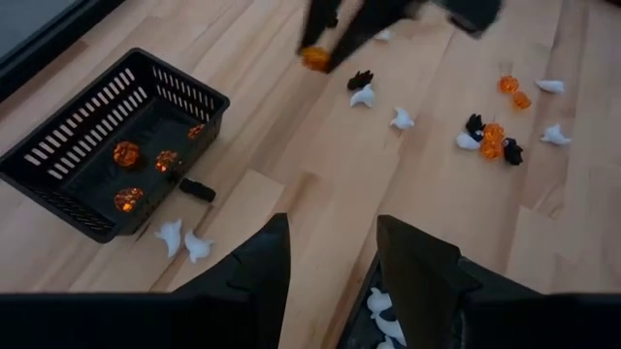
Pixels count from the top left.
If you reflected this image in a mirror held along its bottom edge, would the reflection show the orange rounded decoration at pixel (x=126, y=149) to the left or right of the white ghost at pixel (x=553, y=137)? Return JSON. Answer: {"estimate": "left"}
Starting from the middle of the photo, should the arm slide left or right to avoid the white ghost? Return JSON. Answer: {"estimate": "left"}
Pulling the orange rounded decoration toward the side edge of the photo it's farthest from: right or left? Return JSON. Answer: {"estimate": "right"}
